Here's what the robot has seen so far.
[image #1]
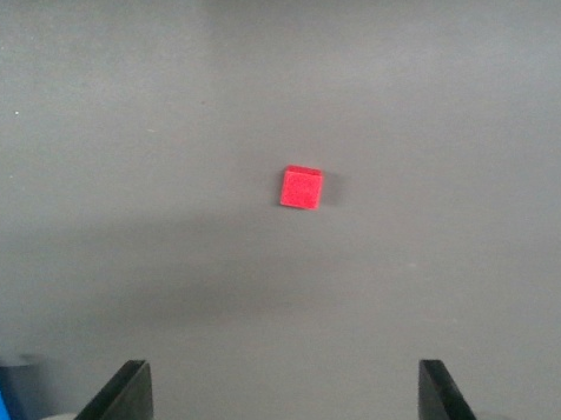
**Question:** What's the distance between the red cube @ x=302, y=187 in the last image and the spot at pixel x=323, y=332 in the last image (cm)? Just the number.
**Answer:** 18.4

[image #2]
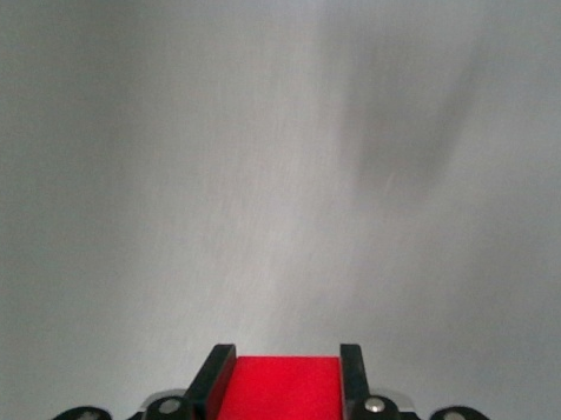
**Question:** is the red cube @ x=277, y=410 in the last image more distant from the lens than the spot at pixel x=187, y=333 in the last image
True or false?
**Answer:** false

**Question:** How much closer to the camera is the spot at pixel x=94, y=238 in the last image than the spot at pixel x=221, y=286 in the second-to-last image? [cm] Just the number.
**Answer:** 25.3

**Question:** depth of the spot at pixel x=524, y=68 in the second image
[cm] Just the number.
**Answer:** 20.8

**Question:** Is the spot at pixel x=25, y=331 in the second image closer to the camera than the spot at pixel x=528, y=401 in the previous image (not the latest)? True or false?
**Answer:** true

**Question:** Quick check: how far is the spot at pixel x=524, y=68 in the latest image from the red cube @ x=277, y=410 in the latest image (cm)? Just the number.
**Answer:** 18.8

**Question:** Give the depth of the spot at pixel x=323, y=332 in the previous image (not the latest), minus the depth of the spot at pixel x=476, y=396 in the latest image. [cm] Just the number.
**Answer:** 26.7

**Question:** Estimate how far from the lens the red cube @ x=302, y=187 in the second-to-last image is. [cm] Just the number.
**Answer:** 46.6

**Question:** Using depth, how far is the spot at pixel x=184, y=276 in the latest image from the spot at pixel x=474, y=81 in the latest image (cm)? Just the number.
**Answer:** 19.0

